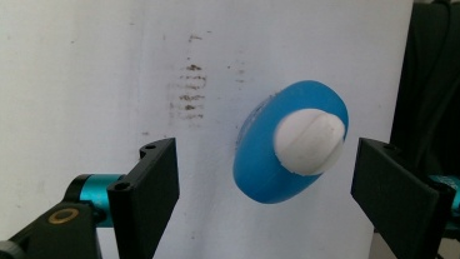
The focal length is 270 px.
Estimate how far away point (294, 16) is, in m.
0.305
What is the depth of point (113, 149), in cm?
32.1
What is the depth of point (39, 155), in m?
0.322
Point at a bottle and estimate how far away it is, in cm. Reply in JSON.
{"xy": [290, 150], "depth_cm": 12.7}
